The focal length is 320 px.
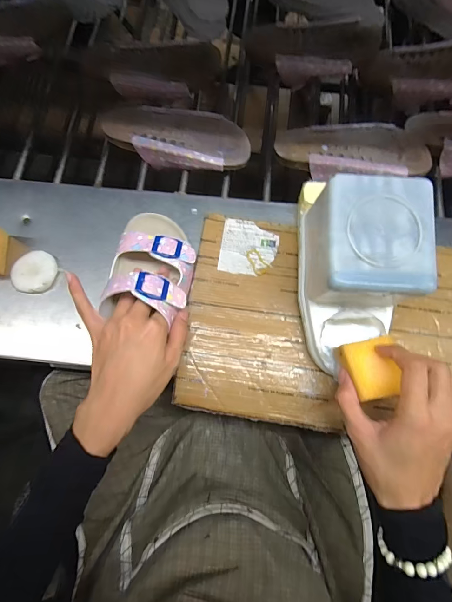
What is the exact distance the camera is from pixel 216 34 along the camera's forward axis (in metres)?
0.541

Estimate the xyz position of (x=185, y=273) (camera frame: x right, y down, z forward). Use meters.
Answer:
(-0.047, -0.032, 0.369)

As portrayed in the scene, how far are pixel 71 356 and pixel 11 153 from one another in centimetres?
38.6

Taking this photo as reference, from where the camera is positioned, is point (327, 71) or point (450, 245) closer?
point (450, 245)

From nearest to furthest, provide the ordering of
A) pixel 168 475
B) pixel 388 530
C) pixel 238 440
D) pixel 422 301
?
1. pixel 388 530
2. pixel 422 301
3. pixel 168 475
4. pixel 238 440

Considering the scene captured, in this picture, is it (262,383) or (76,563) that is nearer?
(262,383)

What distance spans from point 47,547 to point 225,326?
0.875 feet

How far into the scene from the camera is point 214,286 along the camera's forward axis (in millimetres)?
392

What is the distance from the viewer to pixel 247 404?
35.8 cm

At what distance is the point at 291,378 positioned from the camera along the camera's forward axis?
36.1cm

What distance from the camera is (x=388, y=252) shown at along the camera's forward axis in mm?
278

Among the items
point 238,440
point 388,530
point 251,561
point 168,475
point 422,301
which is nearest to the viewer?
point 388,530

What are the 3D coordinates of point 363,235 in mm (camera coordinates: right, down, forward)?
(122, -58, 282)

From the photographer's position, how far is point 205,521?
14.44 inches

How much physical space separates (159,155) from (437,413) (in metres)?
0.458

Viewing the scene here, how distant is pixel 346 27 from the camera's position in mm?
503

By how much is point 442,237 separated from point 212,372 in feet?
1.128

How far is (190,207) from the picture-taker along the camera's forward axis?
42.1cm

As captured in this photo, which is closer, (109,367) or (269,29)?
(109,367)

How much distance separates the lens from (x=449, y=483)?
1.293ft

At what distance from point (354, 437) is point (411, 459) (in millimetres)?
45

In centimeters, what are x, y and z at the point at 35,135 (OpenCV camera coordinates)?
(-30.3, -26.4, 50.7)

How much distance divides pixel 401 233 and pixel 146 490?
0.437 m
